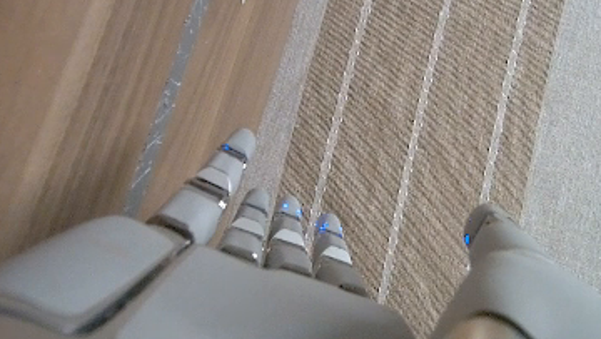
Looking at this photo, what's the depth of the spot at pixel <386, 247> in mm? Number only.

453

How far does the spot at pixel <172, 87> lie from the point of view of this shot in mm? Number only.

240

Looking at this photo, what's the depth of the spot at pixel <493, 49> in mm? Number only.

485

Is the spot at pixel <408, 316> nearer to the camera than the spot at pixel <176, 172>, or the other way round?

spot at pixel <176, 172>

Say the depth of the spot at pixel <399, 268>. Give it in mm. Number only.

449

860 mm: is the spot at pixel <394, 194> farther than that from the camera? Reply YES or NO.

NO

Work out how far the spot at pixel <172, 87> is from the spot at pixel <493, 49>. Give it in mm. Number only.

431

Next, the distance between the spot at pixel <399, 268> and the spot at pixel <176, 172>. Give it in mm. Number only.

295

